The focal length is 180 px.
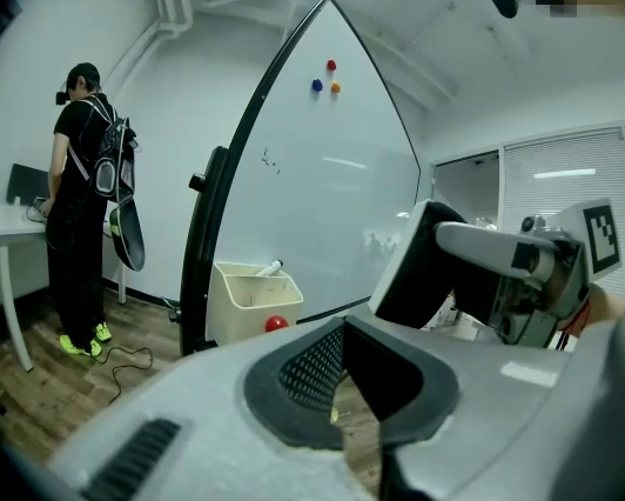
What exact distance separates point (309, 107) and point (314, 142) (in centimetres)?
7.8

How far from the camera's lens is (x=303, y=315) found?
0.461 metres

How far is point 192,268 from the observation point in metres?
0.241

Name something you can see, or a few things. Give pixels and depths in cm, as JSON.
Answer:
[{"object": "held eraser", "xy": [418, 273], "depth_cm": 12.7}, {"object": "box", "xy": [254, 295], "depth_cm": 27.5}]

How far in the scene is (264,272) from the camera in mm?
323

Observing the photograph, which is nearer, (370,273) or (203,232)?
(203,232)

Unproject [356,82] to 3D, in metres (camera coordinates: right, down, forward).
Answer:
(0.116, -0.497, 0.382)

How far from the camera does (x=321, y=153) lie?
1.211ft

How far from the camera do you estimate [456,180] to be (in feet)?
6.458

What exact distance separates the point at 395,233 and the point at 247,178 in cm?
83.3

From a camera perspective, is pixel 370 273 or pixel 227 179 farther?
pixel 370 273

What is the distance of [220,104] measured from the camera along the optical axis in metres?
1.252

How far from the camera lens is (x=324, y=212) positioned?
430 millimetres

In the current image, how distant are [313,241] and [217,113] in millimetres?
1725

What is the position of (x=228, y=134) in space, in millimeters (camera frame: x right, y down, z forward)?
(-814, -1050, 1396)

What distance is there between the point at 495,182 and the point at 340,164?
310.0 cm

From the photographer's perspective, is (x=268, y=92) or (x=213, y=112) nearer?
(x=268, y=92)

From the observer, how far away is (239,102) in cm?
133.8
